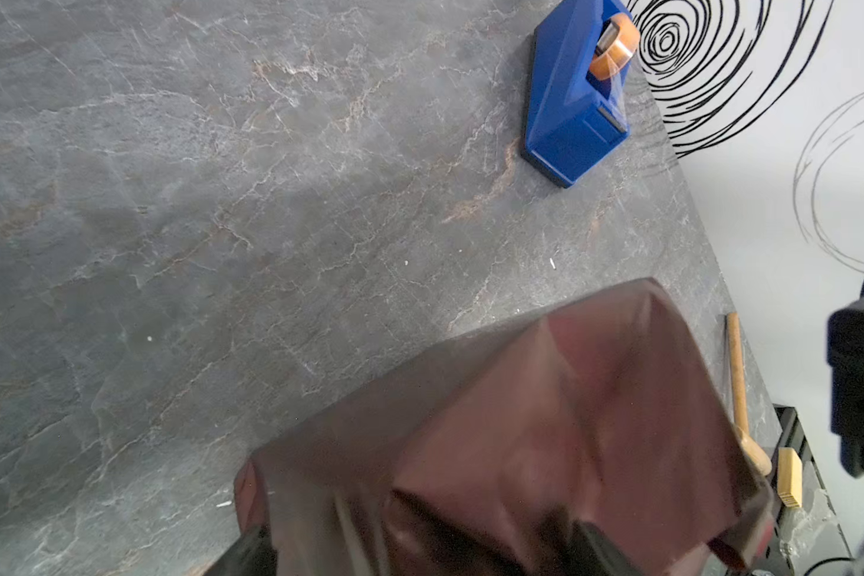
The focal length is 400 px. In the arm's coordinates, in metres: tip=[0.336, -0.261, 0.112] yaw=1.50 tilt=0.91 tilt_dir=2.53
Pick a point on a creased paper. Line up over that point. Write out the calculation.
Creased paper: at (533, 445)
Where the gripper would land: (422, 536)
Error right in the picture: about 0.022 m
Error up in the picture: about 0.020 m
Picture right, in the arm's axes = (cos(yaw), sin(yaw)) = (cos(1.50), sin(1.50)) = (0.071, 0.997)
Picture up, in the arm's axes = (-sin(yaw), cos(yaw)) = (-0.997, 0.071)
Move = error right * picture right + error up * picture up = 0.022 * (0.071, 0.997) + 0.020 * (-0.997, 0.071) = (-0.018, 0.023) m
Target = tip + move = (0.336, -0.261) + (-0.018, 0.023) = (0.318, -0.238) m
Distance to move = sqrt((-0.018)^2 + 0.023^2) = 0.029 m
Lined up before the move (within 0.02 m)? 0.029 >= 0.02, so no
